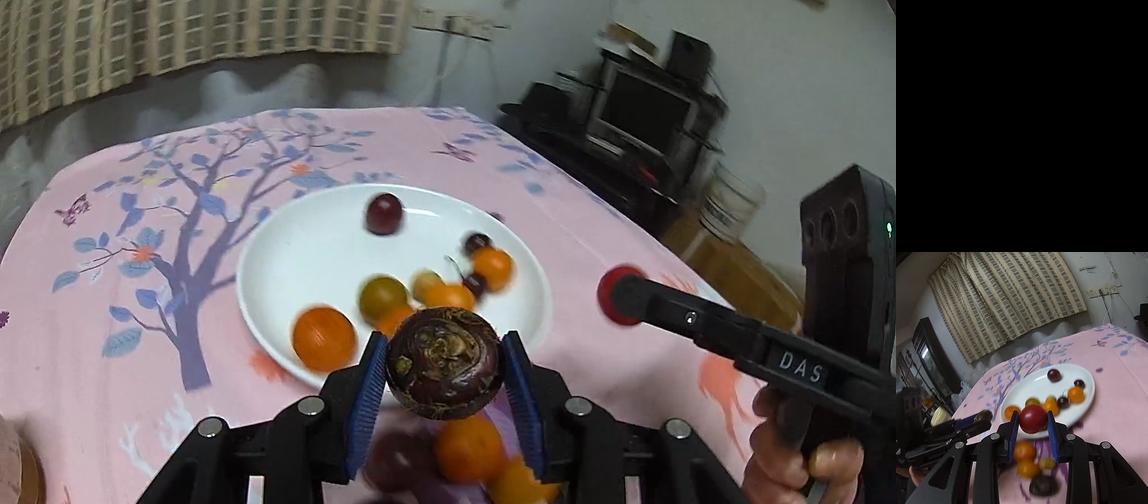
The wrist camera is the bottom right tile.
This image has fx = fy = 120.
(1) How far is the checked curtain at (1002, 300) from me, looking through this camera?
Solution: 87 centimeters.
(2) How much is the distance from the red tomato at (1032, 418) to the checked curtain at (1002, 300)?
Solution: 106 centimeters.
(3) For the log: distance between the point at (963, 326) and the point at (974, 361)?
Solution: 48 centimeters.
